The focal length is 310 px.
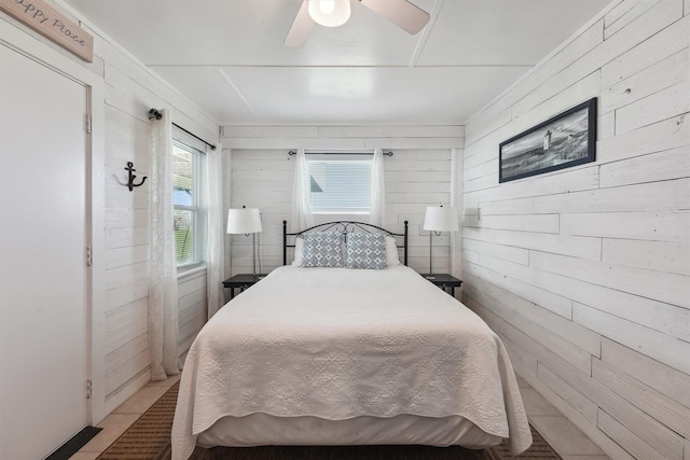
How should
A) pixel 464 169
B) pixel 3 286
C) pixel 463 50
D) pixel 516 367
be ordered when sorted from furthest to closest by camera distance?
pixel 464 169 > pixel 516 367 > pixel 463 50 > pixel 3 286

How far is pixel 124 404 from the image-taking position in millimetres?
2076

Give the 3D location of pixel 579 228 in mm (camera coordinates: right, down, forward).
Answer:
(1415, -7, 1847)

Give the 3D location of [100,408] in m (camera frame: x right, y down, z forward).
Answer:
(-1.50, 1.10, 1.88)

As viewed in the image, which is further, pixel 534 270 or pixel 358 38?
pixel 534 270

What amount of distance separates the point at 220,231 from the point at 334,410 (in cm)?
244

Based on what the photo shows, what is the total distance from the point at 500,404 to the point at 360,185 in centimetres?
279

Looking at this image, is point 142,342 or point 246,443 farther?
point 142,342

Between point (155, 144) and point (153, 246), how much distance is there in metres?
0.78

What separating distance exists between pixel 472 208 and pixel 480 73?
4.75 ft

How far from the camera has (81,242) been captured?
177 cm

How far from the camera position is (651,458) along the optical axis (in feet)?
4.63

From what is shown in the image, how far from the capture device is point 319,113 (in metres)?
3.30

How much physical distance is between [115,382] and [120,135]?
1.66m

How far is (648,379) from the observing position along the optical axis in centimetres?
142

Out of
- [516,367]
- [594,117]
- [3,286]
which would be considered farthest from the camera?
[516,367]

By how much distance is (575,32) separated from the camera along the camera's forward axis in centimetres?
188

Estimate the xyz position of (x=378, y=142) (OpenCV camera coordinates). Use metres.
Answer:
(0.41, -1.04, 3.66)

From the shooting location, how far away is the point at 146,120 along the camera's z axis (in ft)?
7.67

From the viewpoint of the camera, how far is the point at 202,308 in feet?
10.8

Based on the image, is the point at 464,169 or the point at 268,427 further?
the point at 464,169

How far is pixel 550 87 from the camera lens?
2.13 metres

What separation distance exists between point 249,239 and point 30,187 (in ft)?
7.62
